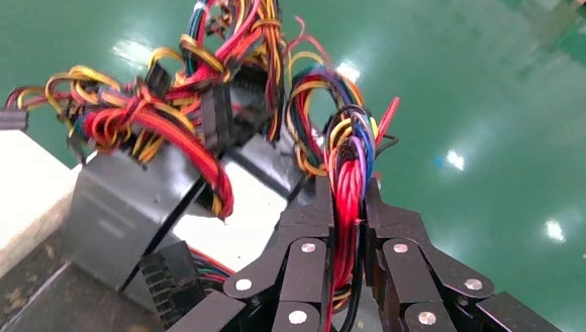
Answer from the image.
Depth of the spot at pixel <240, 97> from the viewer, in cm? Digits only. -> 41.6
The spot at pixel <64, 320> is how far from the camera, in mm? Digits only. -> 392
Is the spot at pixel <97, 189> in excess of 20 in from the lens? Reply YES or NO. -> NO
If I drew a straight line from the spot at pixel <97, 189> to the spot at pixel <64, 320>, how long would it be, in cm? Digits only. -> 15.6
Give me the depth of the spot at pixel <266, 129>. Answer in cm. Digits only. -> 41.4
